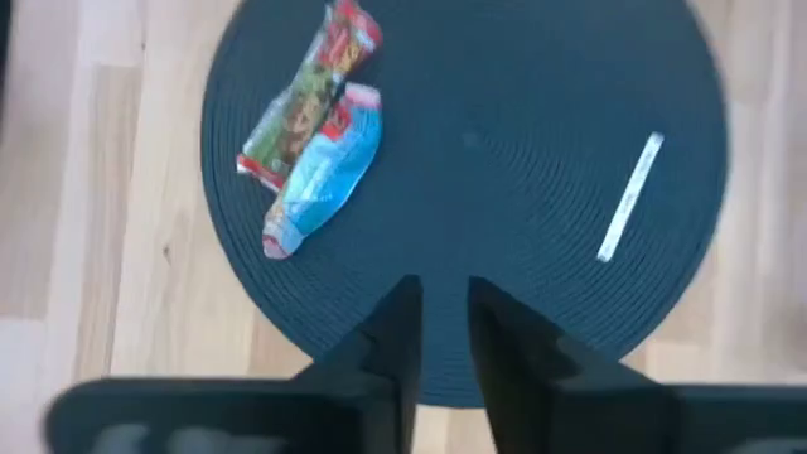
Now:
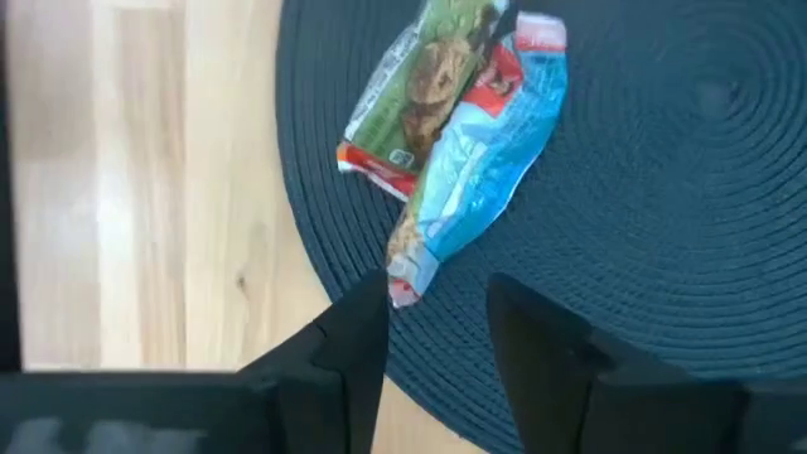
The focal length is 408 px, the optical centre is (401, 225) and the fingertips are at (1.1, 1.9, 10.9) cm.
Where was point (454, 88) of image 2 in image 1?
[311, 124]
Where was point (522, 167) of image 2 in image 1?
[356, 175]
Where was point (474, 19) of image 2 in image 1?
[321, 85]
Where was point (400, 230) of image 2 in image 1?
[273, 207]
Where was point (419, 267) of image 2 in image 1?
[285, 232]
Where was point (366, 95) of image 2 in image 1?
[258, 125]
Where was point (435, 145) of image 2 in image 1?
[299, 158]
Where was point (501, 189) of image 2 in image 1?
[342, 187]
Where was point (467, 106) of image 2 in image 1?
[319, 135]
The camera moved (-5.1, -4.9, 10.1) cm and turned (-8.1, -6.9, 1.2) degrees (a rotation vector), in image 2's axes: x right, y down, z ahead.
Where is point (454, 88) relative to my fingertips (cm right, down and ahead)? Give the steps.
Same point in image 1: (311, 124)
Lens distortion: small
Corrected for the turn = (311, 124) rotated by (8.1, 6.9, -1.2) degrees = (356, 64)
Parallax in x = 356 - 454 = -98 px
Pixels from centre = 356 - 401 = -45 px
Depth = (focal length · move right - pixels from centre · move ahead) / parallax = (408 · (-5.1) - (-45) · 10.1) / (-98) = (-2080.8 - (-454.5)) / (-98) = -1626.3 / (-98) = 16.6 cm
Right of the camera = (x - centre x) · depth / focal length = (454 - 401) · 16.6 / 408 = 2.2 cm
Down from the camera = (y - centre y) · depth / focal length = (88 - 225) · 16.6 / 408 = -5.6 cm
From the fingertips = (right, down, depth) - fingertips = (2.2, -5.6, 16.6) - (1.1, 1.9, 10.9) = (1.1, -7.5, 5.7) cm
Between the fingers? no
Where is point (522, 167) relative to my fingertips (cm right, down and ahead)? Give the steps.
Same point in image 1: (356, 175)
Lens distortion: small
Corrected for the turn = (356, 175) rotated by (8.1, 6.9, -1.2) degrees = (403, 116)
Parallax in x = 403 - 522 = -119 px
Pixels from centre = 403 - 401 = 2 px
Depth = (focal length · move right - pixels from centre · move ahead) / parallax = (408 · (-5.1) - 2 · 10.1) / (-119) = (-2080.8 - 20.2) / (-119) = -2101 / (-119) = 17.7 cm
Right of the camera = (x - centre x) · depth / focal length = (522 - 401) · 17.7 / 408 = 5.2 cm
Down from the camera = (y - centre y) · depth / focal length = (167 - 225) · 17.7 / 408 = -2.5 cm
From the fingertips = (right, down, depth) - fingertips = (5.2, -2.5, 17.7) - (1.1, 1.9, 10.9) = (4.1, -4.4, 6.8) cm
Between the fingers? no
